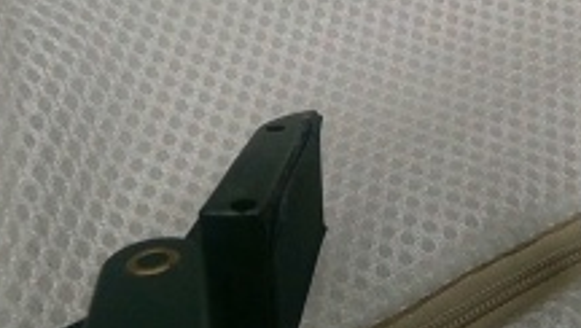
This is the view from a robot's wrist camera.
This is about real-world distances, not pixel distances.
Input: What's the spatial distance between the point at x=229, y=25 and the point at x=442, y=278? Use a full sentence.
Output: The 3D distance between the point at x=229, y=25 and the point at x=442, y=278 comes to 0.086 metres.
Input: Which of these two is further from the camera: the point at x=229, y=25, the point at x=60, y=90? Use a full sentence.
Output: Given the point at x=229, y=25 and the point at x=60, y=90, the farther one from the lens is the point at x=229, y=25.
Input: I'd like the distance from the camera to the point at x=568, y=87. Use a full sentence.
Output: The camera is separated from the point at x=568, y=87 by 0.144 metres.
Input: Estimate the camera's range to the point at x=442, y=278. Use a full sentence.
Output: The distance between the camera and the point at x=442, y=278 comes out to 0.127 metres.
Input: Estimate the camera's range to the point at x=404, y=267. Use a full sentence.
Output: The point at x=404, y=267 has a depth from the camera of 0.117 metres.
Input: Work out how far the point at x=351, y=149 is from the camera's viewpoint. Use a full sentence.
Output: Judging by eye, the point at x=351, y=149 is 0.137 metres from the camera.
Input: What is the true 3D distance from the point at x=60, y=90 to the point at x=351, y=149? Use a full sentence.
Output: Going straight from the point at x=60, y=90 to the point at x=351, y=149 covers 0.064 metres.
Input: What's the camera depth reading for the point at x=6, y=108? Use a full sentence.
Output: Judging by eye, the point at x=6, y=108 is 0.127 metres from the camera.
